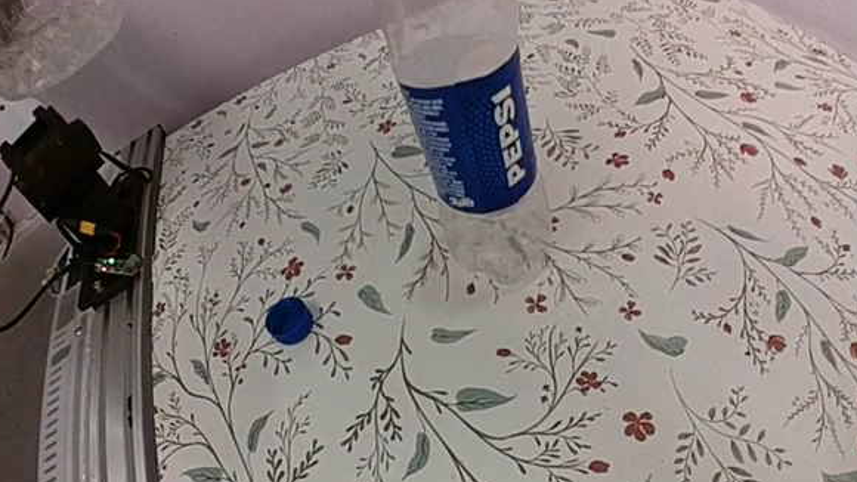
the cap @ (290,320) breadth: 1.1 in
